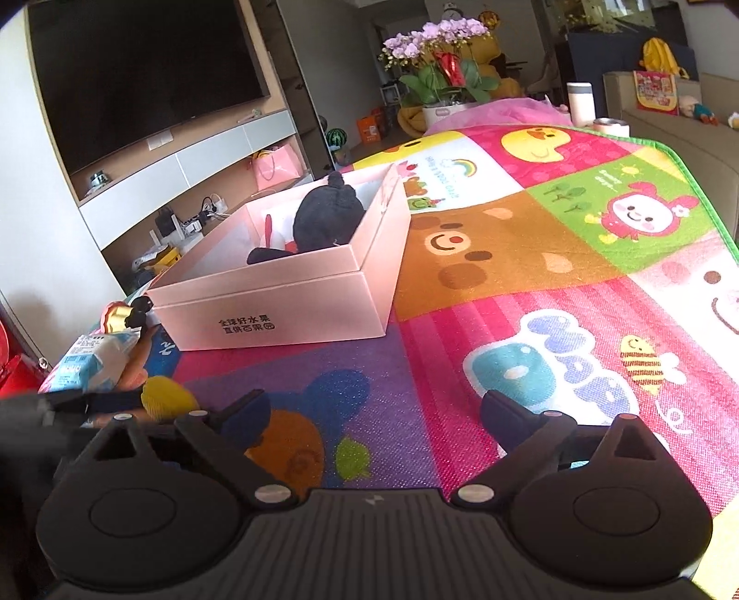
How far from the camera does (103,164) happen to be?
1050mm

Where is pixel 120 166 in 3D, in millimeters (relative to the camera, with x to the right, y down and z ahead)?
(-1161, -659, 1147)

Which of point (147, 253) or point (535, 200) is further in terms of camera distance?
point (147, 253)

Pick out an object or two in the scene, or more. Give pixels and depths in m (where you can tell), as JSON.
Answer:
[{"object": "cup", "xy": [581, 104], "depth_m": 0.602}, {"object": "yellow toy", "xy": [166, 399]}]

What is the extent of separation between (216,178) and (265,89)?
0.773 metres

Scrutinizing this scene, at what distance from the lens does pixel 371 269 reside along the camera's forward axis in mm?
215

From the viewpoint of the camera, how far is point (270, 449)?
0.571 feet

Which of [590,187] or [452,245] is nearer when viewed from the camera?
[452,245]

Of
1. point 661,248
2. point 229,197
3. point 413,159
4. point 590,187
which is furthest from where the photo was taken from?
point 229,197

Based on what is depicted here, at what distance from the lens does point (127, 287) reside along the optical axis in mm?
1167

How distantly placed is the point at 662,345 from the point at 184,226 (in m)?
2.001

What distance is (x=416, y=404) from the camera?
17.5 centimetres

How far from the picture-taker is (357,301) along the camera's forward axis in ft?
0.688

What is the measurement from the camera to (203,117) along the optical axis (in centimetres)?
157.4

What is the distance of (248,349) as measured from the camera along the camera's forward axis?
0.849 ft

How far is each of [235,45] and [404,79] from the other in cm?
153.2

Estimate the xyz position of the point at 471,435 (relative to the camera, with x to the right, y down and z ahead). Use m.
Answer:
(0.045, 0.058, 0.149)

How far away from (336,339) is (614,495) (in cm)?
20.0
